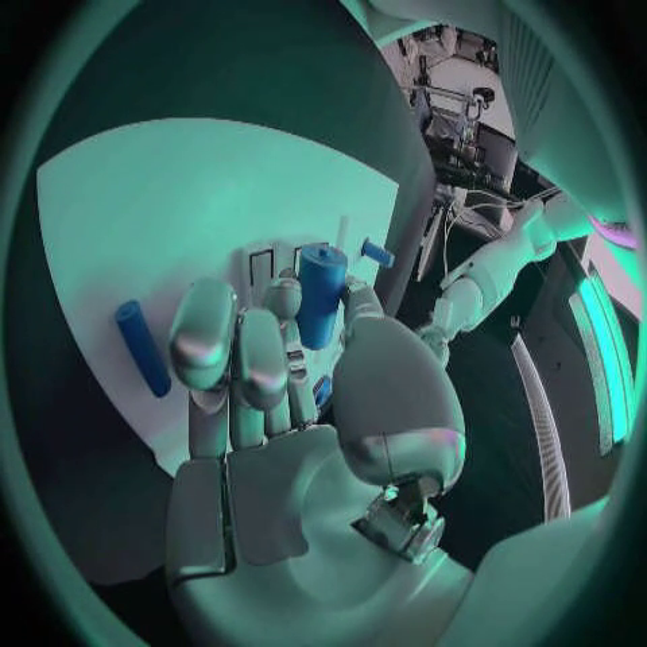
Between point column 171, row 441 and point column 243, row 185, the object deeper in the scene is point column 171, row 441.
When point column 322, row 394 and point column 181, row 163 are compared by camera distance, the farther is point column 322, row 394.
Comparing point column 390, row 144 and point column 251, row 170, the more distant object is point column 390, row 144.
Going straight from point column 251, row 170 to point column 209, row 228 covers 3.9cm.
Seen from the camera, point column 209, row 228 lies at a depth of 9.0cm.
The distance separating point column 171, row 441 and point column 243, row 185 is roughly 17.6cm.
